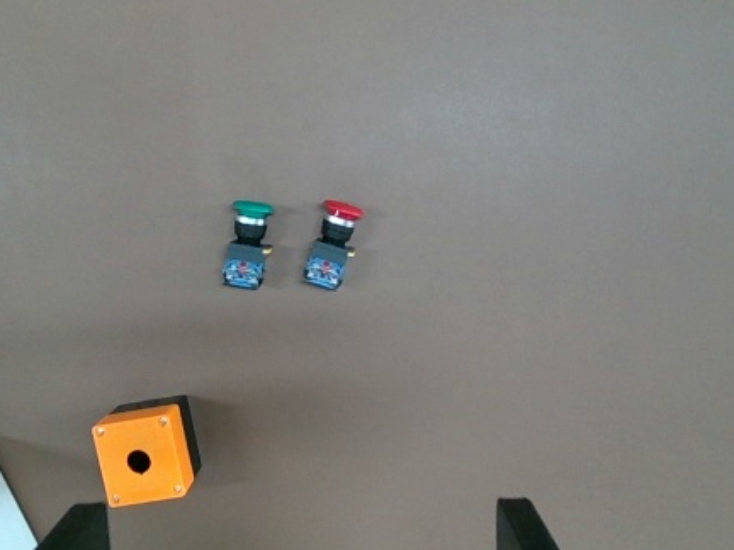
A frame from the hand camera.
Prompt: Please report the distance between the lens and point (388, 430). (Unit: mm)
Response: Its depth is about 648 mm.

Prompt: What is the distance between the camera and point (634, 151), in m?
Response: Depth: 0.616 m.

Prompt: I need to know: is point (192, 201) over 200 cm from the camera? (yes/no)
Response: no

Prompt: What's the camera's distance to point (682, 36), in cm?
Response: Depth: 60.2 cm.

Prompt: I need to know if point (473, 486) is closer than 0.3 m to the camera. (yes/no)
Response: no

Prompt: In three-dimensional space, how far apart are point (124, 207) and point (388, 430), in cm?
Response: Roughly 33.4 cm in a straight line.

